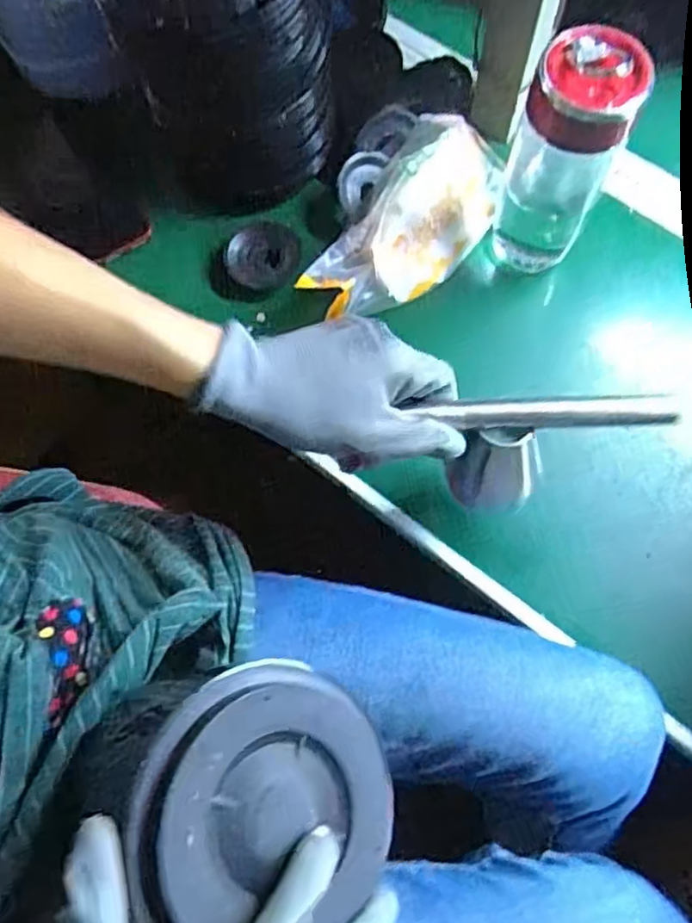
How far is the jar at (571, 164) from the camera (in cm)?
49.0
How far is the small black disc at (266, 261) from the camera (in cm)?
56.3
